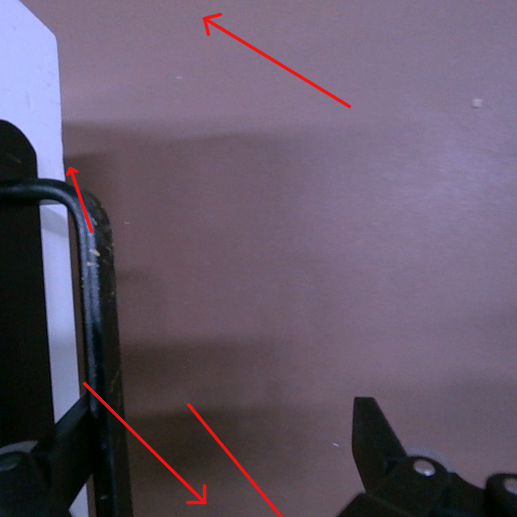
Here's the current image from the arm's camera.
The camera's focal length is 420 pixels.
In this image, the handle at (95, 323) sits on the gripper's left.
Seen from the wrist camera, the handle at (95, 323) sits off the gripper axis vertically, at 0.045 meters up.
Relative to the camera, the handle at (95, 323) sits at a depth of 0.135 meters.
